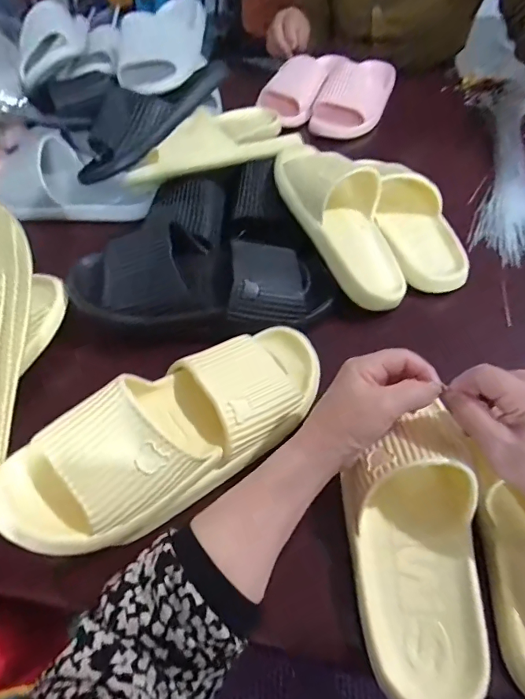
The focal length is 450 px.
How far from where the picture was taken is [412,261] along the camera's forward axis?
1.790 ft

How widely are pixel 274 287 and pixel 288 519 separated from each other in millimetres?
248

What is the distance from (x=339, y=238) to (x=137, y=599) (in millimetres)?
404

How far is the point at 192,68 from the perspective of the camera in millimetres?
743

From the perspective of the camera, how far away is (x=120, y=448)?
0.337m

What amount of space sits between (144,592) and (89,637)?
1.54 inches

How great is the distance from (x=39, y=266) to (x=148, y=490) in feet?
1.622

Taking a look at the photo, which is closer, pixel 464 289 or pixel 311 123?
pixel 464 289

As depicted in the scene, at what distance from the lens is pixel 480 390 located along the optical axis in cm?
33.4

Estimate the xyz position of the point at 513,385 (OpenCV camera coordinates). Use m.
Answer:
(0.181, 0.026, 0.323)

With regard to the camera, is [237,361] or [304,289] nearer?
[237,361]

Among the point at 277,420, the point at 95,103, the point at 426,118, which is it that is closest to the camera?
the point at 277,420

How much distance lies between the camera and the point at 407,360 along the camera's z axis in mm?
352

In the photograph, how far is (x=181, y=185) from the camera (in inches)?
23.76

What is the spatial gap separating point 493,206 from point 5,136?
0.753 meters

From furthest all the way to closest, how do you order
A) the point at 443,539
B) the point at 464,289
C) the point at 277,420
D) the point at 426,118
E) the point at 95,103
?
the point at 426,118 > the point at 95,103 > the point at 464,289 > the point at 277,420 > the point at 443,539

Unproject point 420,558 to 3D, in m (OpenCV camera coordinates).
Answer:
(0.123, 0.163, 0.350)

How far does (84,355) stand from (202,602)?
0.376 metres

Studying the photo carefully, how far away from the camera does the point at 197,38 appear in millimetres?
750

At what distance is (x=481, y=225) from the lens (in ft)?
2.024

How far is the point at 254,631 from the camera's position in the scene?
34.7 cm

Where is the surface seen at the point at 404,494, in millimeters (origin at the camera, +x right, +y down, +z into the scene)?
(117, 119, 369)

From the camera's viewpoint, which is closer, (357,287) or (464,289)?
(357,287)
